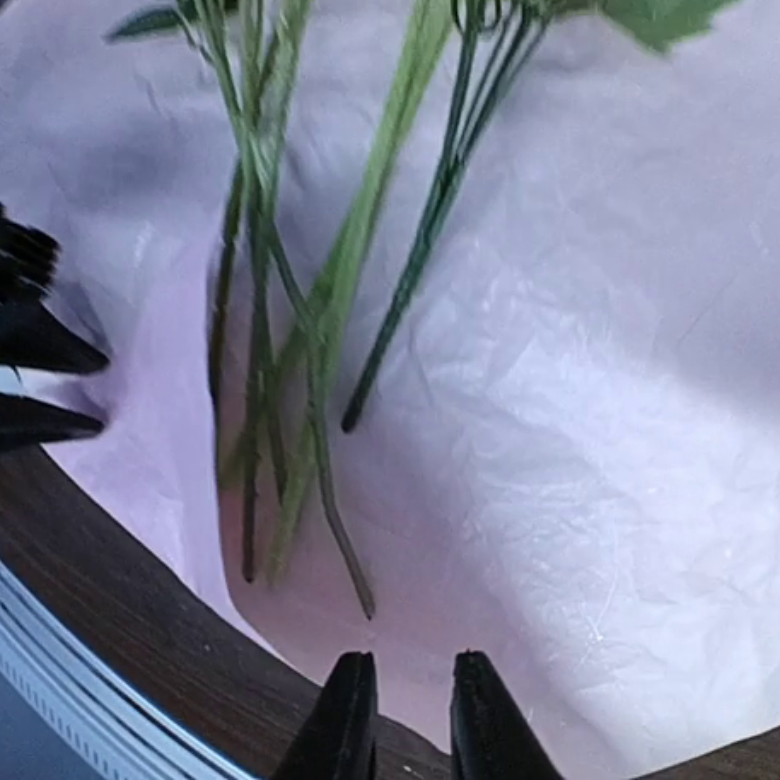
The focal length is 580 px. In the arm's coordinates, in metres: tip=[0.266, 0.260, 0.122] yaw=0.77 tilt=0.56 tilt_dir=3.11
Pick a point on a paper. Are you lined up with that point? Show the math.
Paper: pixel (640, 468)
Going straight down, the gripper lands at: (543, 511)
Gap right in the picture: about 0.034 m
Gap up in the picture: about 0.016 m
Picture right, in the arm's axes = (cos(yaw), sin(yaw)) = (cos(0.77), sin(0.77)) = (0.718, 0.696)
Picture up, in the arm's axes = (-sin(yaw), cos(yaw)) = (-0.696, 0.718)
Move = gap right * picture right + gap up * picture up = 0.034 * (0.718, 0.696) + 0.016 * (-0.696, 0.718) = (0.013, 0.035) m
New position = tip + move = (0.266, 0.260) + (0.013, 0.035) = (0.279, 0.295) m
Distance to move = sqrt(0.013^2 + 0.035^2) = 0.037 m
Lined up (within 0.02 m)? 0.037 >= 0.02, so no
